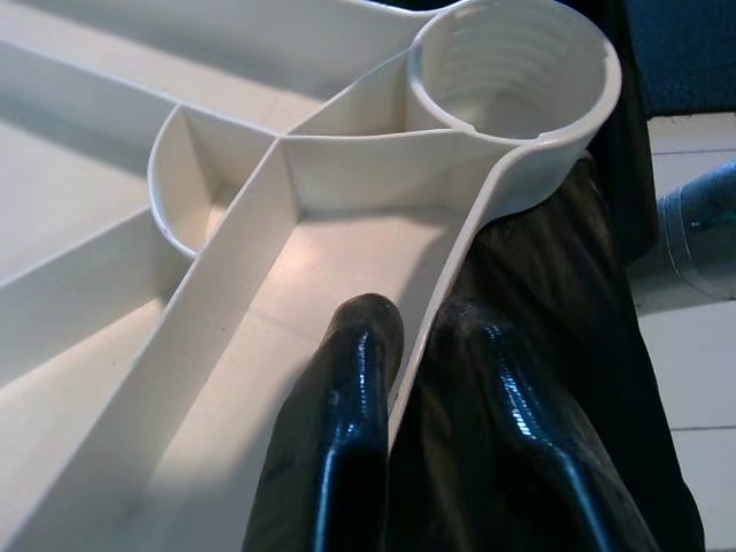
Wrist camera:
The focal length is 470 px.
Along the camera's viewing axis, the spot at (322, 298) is 12.7cm out.
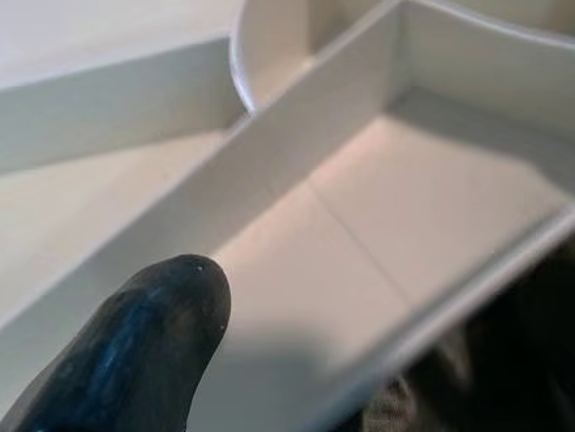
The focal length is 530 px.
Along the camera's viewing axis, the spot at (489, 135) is 12.8cm out.
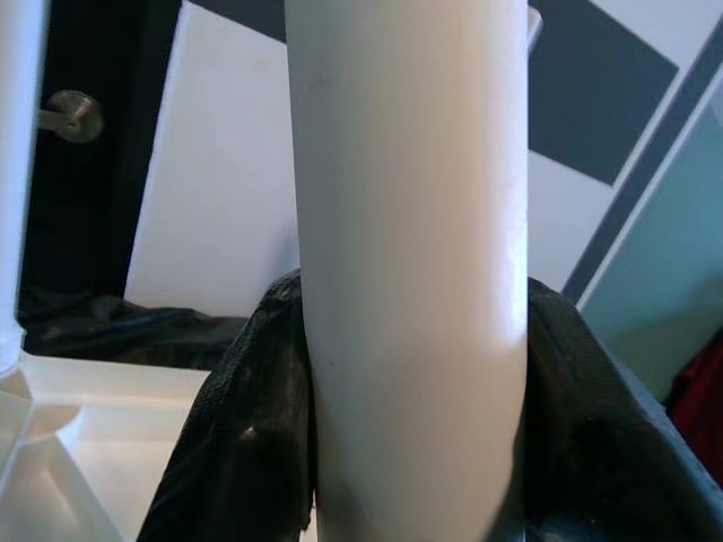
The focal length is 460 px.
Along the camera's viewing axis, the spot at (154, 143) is 52.5cm out.
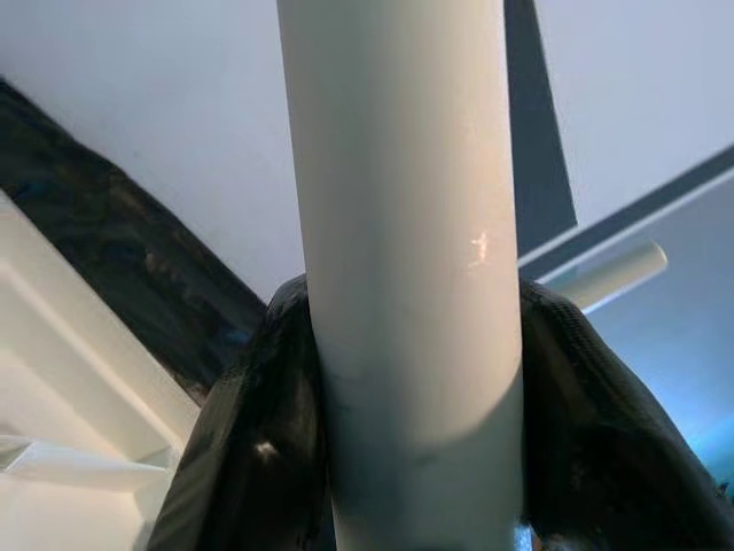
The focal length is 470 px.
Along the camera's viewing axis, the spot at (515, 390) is 6.6cm out.
